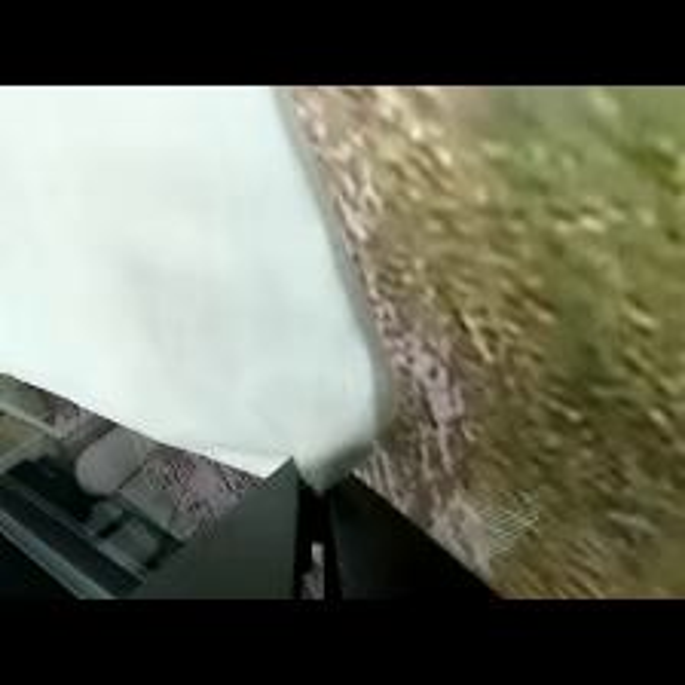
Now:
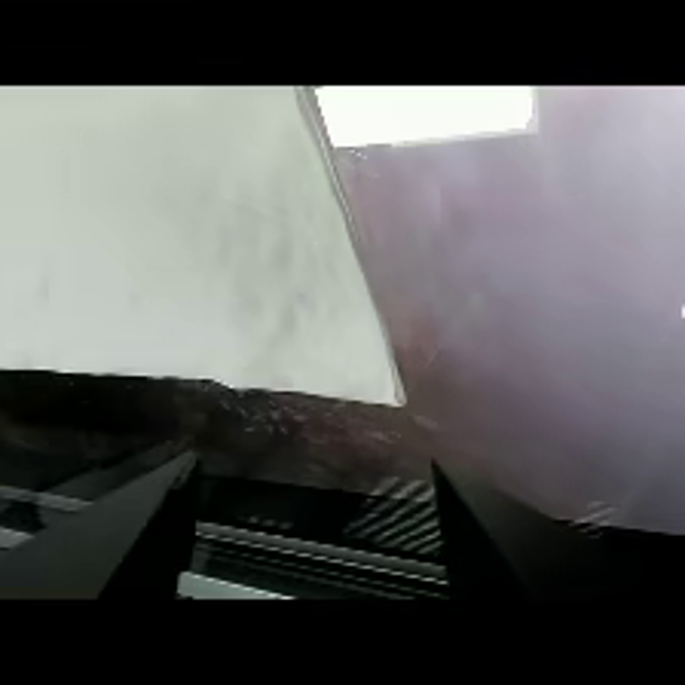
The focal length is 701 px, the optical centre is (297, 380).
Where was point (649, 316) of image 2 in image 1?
out of view
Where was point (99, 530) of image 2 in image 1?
on the gripper
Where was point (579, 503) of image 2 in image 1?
out of view
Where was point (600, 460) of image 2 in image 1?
out of view
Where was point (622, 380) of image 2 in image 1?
out of view
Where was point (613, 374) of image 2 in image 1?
out of view
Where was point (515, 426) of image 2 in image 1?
out of view
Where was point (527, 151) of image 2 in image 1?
out of view
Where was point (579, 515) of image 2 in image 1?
out of view
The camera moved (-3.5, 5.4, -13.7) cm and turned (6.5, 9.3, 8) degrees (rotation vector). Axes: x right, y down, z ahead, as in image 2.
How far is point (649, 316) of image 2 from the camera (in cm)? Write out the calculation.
In image 1: out of view, so can't triangulate
Depth by eye ≈ 23.5 cm
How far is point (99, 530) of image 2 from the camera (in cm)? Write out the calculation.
In image 1: it moves with the camera, so can't triangulate
Depth by eye ≈ 11.9 cm
